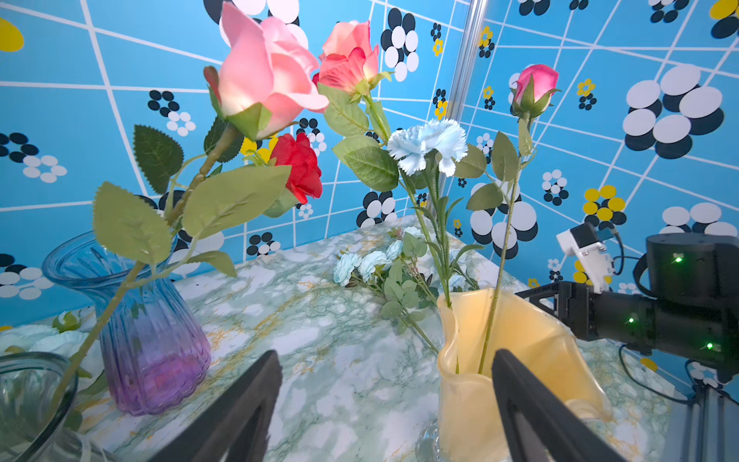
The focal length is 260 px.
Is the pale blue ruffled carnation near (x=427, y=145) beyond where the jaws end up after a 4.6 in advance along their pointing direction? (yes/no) yes
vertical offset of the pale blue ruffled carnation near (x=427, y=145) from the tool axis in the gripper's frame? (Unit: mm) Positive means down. -39
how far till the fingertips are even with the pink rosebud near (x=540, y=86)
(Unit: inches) 11.4
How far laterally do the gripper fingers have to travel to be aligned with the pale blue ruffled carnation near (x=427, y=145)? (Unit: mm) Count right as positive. 40
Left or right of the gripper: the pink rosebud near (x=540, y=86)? right
